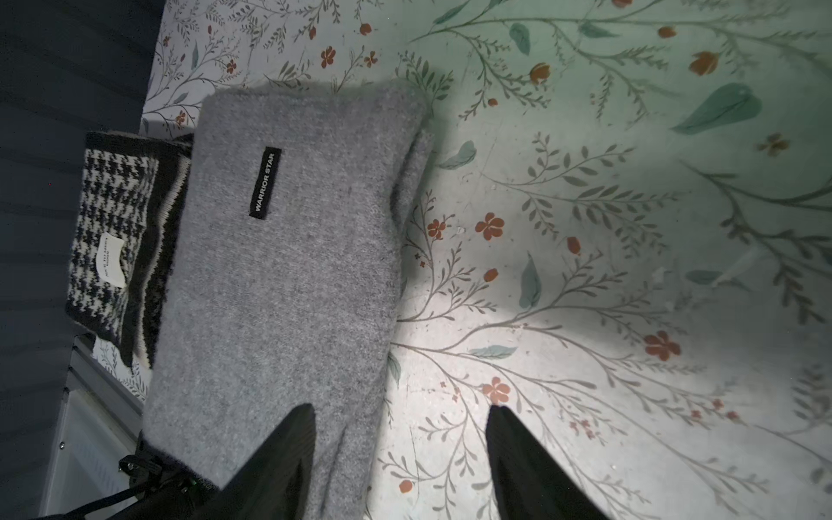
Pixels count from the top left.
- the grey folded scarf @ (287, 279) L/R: left
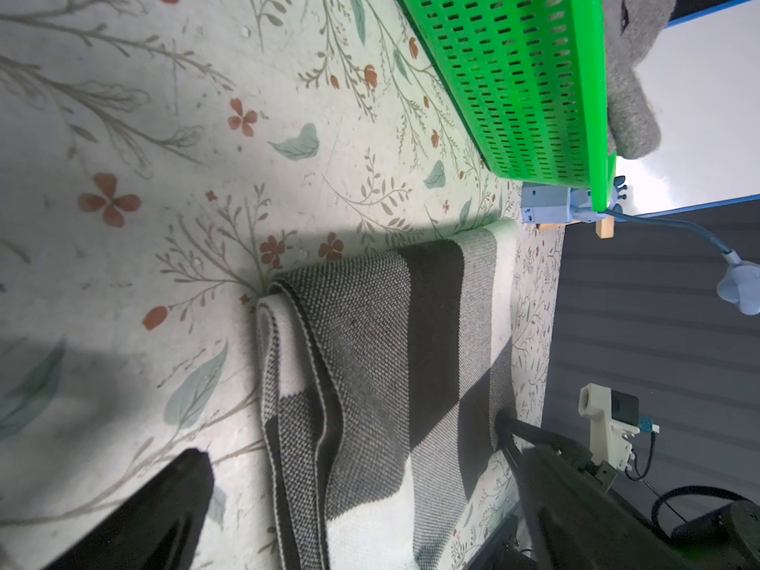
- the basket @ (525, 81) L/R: right
